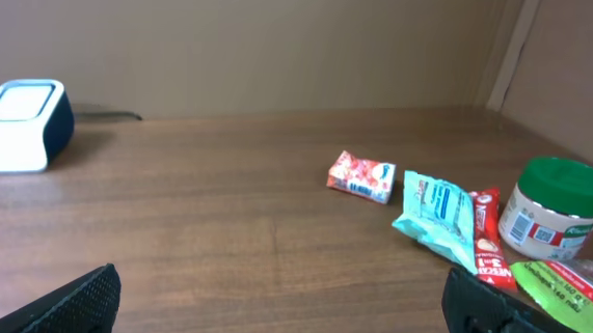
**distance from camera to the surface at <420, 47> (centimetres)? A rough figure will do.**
62cm.

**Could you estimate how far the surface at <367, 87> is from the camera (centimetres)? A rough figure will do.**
65cm.

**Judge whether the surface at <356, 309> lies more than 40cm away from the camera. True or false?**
False.

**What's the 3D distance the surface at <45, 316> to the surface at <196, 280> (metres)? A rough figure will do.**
0.25m.

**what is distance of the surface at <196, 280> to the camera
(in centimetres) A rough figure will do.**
30cm.

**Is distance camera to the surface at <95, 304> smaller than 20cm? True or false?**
True.

